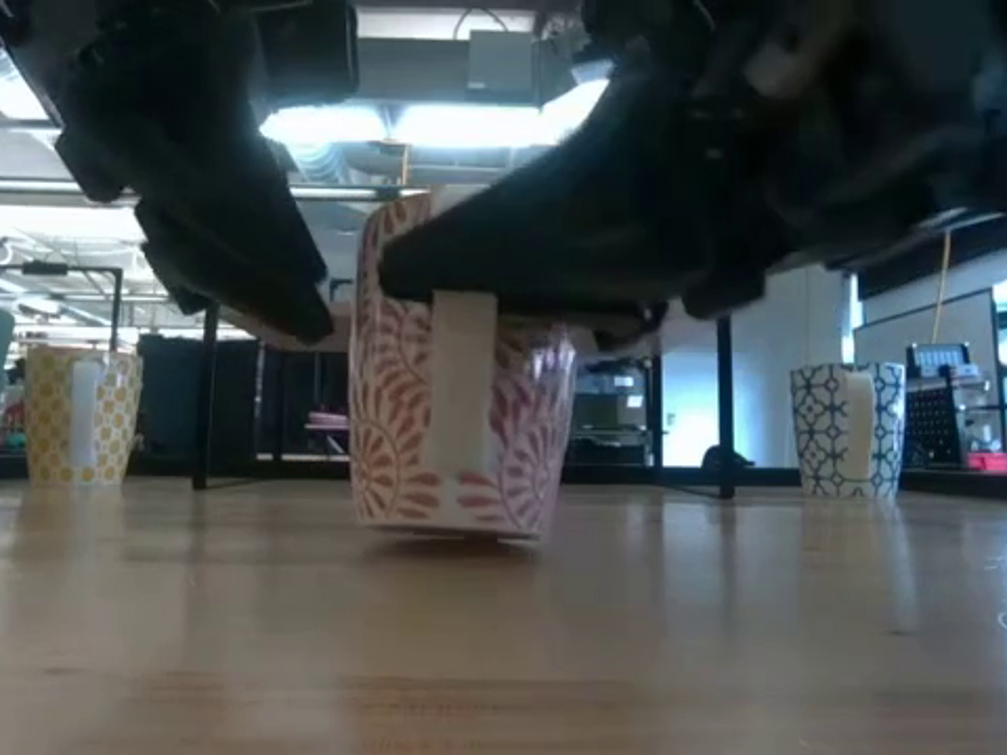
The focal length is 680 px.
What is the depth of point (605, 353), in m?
0.263
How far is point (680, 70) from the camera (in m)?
0.203
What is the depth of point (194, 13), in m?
0.191
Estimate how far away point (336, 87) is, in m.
0.273
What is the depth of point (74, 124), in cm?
18.3
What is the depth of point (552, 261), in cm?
17.1
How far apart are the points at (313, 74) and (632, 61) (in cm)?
14.9
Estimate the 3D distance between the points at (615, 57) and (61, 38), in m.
0.176
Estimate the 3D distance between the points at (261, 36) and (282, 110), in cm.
4.2
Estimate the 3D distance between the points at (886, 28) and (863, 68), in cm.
0.6
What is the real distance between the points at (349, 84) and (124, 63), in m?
0.108
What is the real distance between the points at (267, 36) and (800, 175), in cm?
18.4
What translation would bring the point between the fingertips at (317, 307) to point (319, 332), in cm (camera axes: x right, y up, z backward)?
-0.2, -0.7, -1.2
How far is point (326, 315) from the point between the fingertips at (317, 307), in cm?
1.5
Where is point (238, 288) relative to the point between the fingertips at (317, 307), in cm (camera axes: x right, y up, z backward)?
-3.1, 0.8, -1.9
